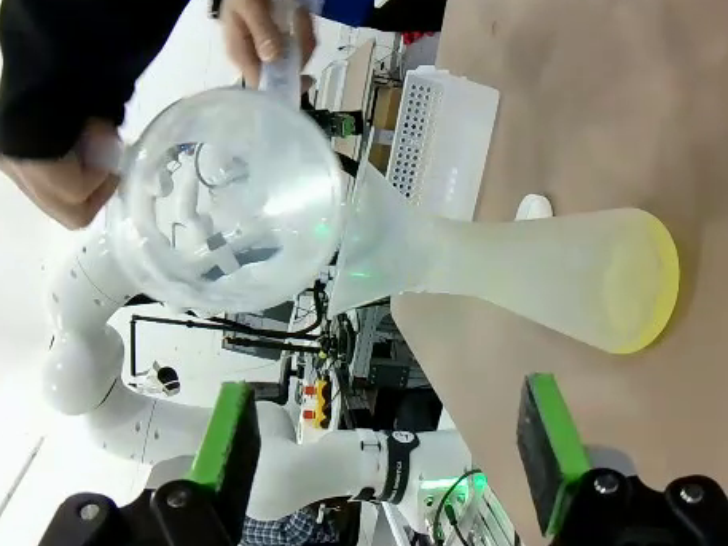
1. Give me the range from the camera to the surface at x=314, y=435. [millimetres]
2096 mm
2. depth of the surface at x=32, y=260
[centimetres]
394.8 cm
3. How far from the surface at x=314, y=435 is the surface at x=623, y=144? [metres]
1.858 m
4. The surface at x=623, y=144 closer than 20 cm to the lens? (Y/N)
N
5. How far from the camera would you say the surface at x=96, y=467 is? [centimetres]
346.3 cm
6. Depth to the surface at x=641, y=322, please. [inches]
13.8 in
